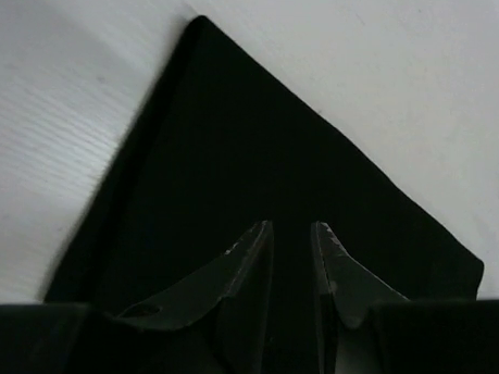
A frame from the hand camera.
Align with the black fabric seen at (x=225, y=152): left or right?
Left, I think.

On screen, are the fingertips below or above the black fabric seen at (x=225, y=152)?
In the shot, the fingertips are below the black fabric seen at (x=225, y=152).

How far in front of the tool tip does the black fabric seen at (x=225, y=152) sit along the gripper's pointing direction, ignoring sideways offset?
It's 0.077 m.

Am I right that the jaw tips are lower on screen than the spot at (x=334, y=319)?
No.

